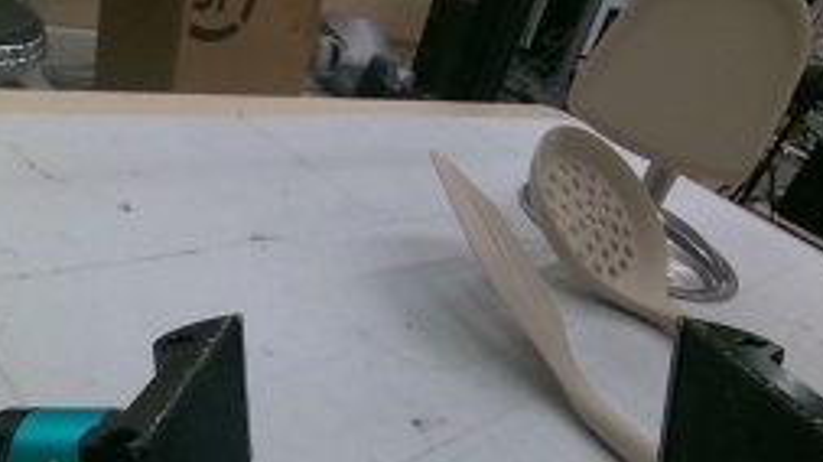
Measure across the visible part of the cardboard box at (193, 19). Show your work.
Physical span ≈ 54.4 cm
Endpoints: (102, 19), (317, 19)
Span in pixels = 317 - 102 = 215 px
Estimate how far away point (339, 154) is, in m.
0.417
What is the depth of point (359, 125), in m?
0.472
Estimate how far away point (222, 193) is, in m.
0.332
